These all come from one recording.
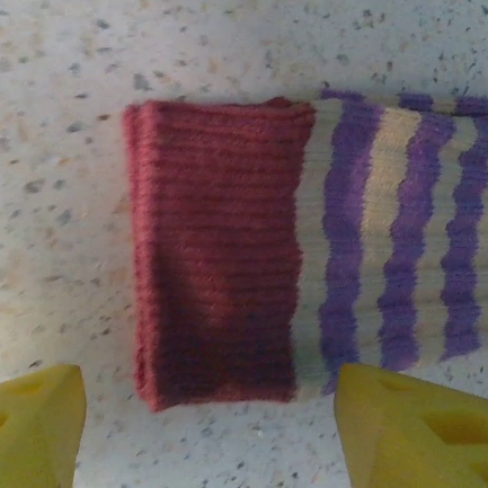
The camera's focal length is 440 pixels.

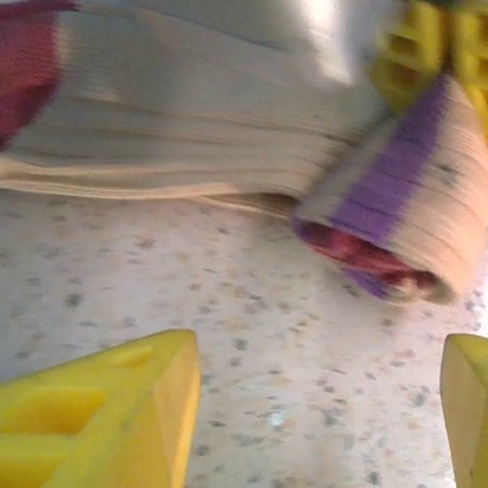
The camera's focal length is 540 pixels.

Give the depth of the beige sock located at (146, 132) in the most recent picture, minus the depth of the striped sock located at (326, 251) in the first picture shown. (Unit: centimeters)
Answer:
6 cm
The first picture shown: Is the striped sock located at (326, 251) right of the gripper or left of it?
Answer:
Right
